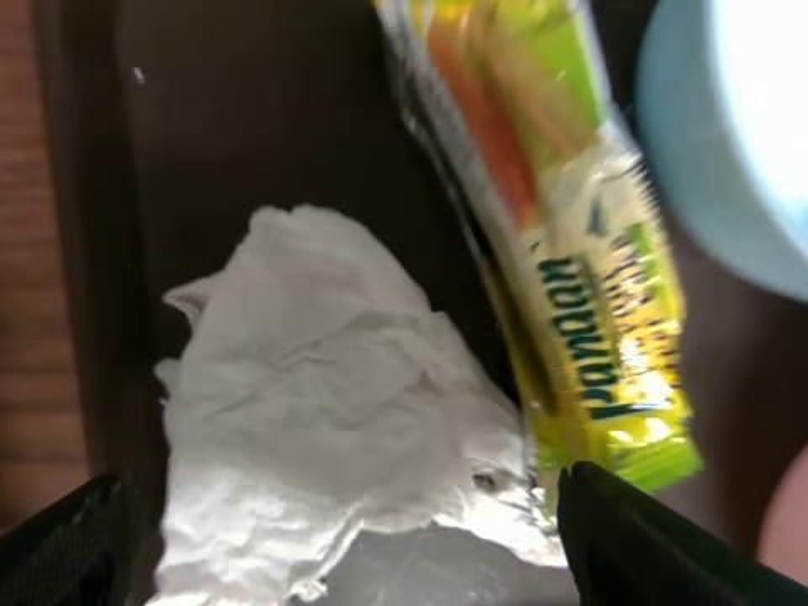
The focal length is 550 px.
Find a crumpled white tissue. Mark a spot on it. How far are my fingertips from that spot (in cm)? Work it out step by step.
Where the fingertips would meet: at (335, 497), depth ~ 9.5 cm
Crumpled white tissue: at (337, 421), depth ~ 11.2 cm
Forward = object depth - fingertip depth = 11.2 - 9.5 = 1.7 cm
Right of the fingertips ~ 0.0 cm
Down from the fingertips ~ -1.0 cm
Distance = sqrt(forward**2 + right**2 + down**2) = sqrt(1.7**2 + 0.0**2 + (-1.0)**2) = 2.0 cm
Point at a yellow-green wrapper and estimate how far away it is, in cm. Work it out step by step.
Pixel: (556, 253)
Edges: (477, 259), (652, 197)
Apparent span = sqrt((652 - 477)**2 + (259 - 197)**2) = 186 px
Physical span ~ 4.0 cm
Depth = focal length * physical span / apparent span = 550 * 4.0 / 186 = 11.8 cm
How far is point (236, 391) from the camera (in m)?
0.113
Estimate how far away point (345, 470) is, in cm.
11.1
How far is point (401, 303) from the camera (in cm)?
11.4
